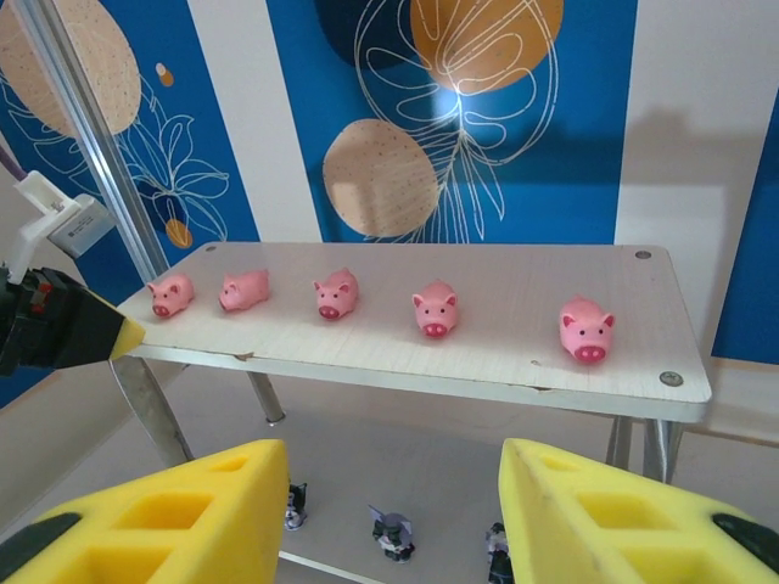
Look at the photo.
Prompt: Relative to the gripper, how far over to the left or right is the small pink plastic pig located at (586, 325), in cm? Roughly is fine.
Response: right 12

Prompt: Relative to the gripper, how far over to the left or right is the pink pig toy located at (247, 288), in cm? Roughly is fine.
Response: left 13

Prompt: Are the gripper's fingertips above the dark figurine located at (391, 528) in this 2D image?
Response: yes

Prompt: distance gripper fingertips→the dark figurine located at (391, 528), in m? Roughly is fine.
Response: 0.43

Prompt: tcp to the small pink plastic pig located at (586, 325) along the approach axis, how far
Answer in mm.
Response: 189

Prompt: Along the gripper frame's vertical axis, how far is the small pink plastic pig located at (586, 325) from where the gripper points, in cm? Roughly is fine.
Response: down 8

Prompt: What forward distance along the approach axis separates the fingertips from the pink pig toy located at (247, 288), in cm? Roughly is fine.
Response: 31

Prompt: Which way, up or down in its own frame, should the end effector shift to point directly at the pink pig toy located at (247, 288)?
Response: down

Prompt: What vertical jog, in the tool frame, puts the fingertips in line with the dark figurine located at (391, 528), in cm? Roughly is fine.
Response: down 35

